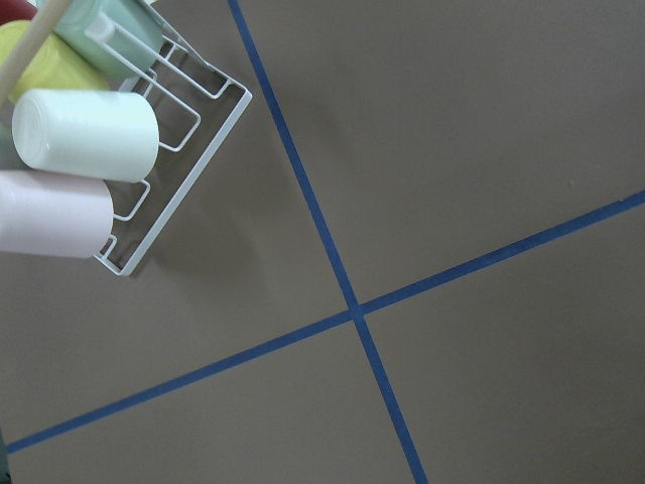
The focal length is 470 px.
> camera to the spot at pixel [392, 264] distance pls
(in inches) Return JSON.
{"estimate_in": 16.2}
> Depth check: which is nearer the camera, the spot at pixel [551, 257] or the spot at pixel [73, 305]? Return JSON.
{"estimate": "spot at pixel [551, 257]"}
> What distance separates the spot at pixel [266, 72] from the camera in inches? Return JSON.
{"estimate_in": 18.4}
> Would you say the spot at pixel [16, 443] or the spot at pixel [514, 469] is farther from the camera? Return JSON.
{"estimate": "spot at pixel [16, 443]"}
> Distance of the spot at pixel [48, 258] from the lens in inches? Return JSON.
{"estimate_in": 19.8}
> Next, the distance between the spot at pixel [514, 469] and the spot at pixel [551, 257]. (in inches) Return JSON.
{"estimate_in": 6.7}
